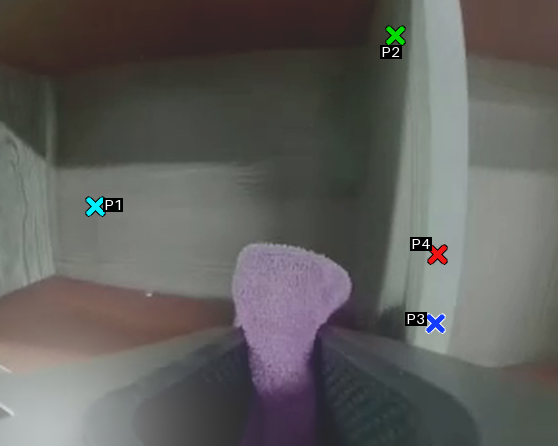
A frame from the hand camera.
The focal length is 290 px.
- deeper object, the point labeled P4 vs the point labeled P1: The point labeled P1
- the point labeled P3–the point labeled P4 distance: 2.2 cm
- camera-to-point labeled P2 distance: 9.9 cm
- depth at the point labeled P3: 8.2 cm
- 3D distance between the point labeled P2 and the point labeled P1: 27.6 cm
